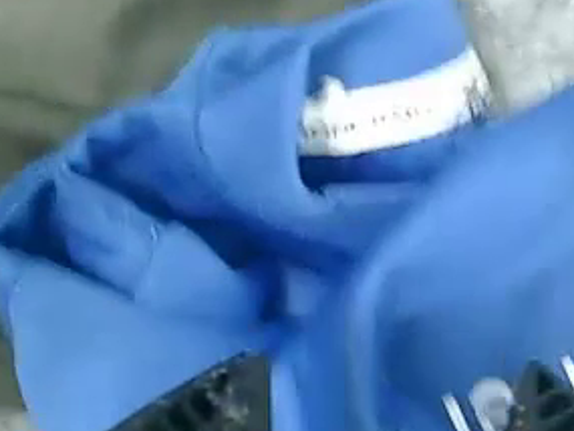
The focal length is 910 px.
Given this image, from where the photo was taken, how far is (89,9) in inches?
7.14

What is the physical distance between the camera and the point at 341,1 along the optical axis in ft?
0.622

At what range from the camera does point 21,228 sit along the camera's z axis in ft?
0.559

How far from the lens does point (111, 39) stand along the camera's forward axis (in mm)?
184

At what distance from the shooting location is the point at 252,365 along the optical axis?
0.127 meters

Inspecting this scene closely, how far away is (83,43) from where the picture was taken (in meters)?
0.184

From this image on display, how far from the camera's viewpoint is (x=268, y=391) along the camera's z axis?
0.408 ft

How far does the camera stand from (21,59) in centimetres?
18.3

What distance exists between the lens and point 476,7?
0.193 metres
